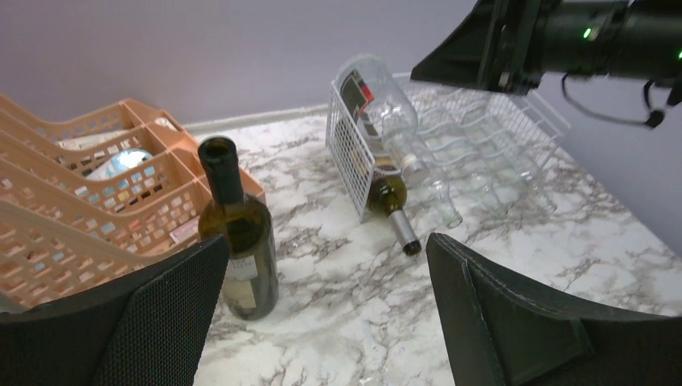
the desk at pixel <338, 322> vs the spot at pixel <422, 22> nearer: the desk at pixel <338, 322>
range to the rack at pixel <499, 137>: 31.0 in
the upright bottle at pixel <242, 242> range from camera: 13.2 in
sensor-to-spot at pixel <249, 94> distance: 28.3 in
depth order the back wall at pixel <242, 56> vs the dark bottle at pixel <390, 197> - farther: the back wall
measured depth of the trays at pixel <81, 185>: 18.5 in
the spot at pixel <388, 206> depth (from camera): 21.9 in
